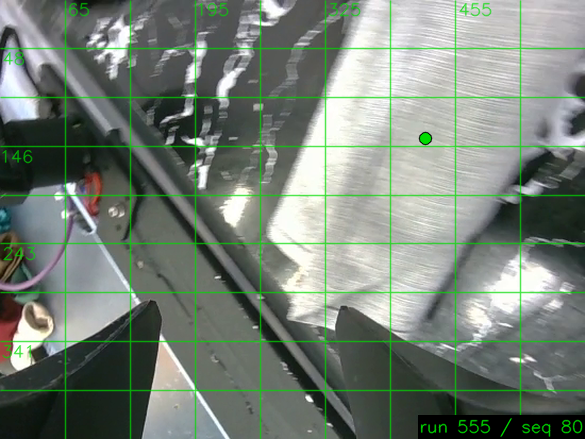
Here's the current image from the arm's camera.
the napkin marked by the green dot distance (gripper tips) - 3.7in
